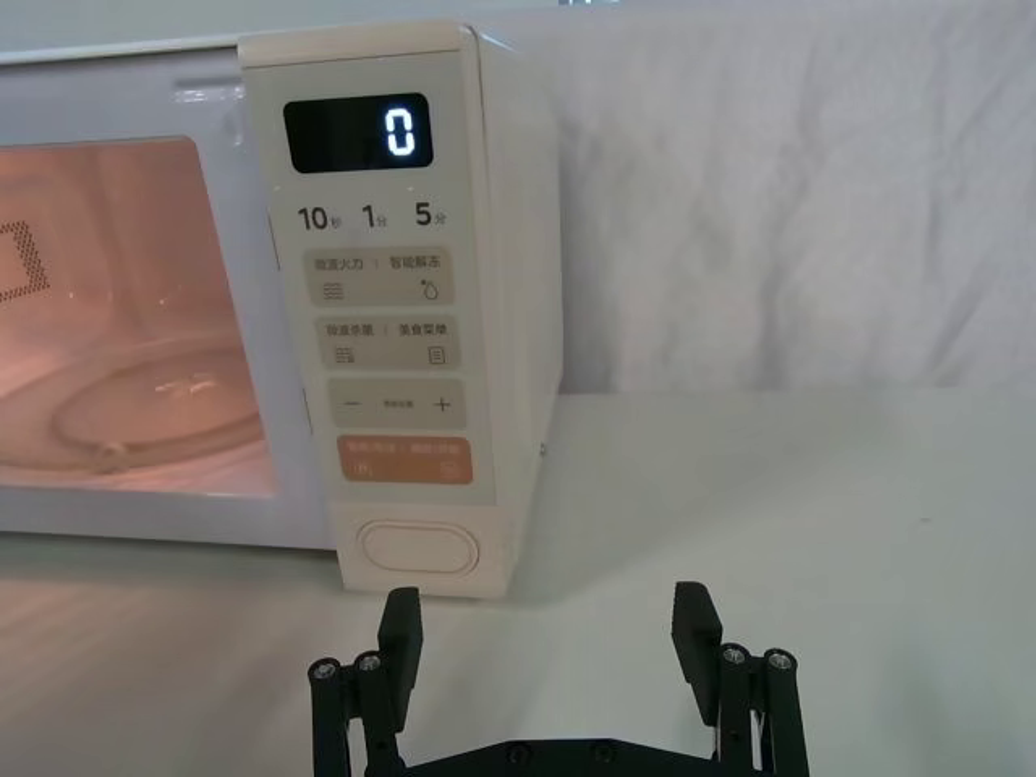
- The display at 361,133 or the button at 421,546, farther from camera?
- the button
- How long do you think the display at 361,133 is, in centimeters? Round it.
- 5 centimeters
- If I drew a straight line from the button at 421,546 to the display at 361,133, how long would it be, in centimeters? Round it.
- 17 centimeters
